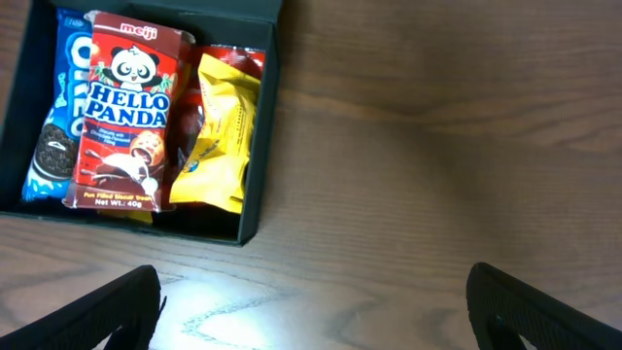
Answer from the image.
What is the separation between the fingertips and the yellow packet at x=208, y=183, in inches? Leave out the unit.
6
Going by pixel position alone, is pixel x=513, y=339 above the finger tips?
no
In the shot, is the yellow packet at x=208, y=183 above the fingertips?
yes
